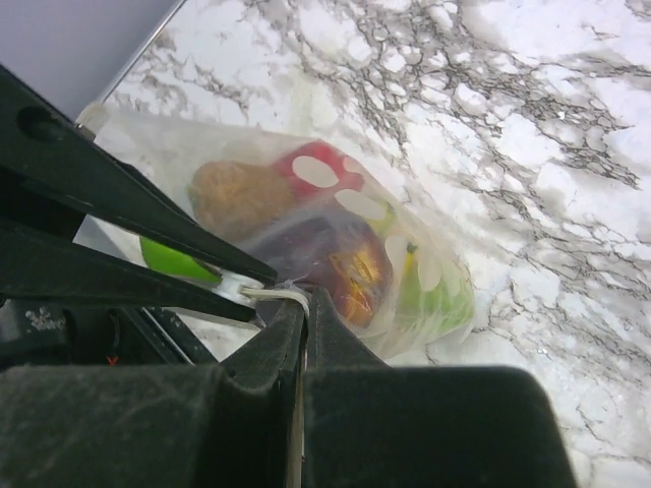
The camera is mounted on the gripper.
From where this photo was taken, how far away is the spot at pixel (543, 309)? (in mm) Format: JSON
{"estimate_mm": 341}
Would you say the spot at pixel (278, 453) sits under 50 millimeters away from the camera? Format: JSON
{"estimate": false}
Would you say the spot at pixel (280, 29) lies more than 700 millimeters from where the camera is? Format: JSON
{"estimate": false}
